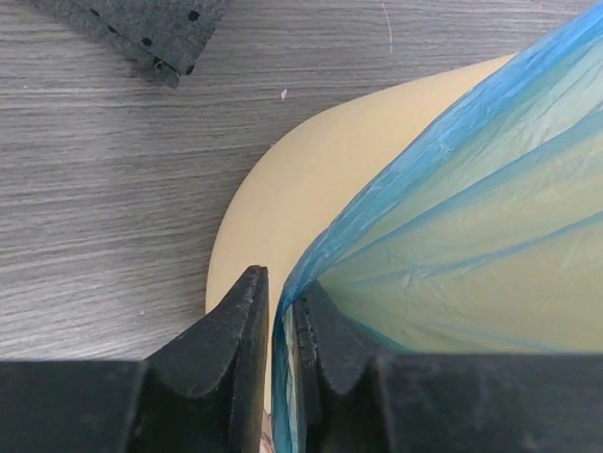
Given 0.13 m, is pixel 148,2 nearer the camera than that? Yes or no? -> no
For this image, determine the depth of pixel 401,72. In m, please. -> 0.315 m
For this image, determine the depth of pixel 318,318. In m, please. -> 0.103 m
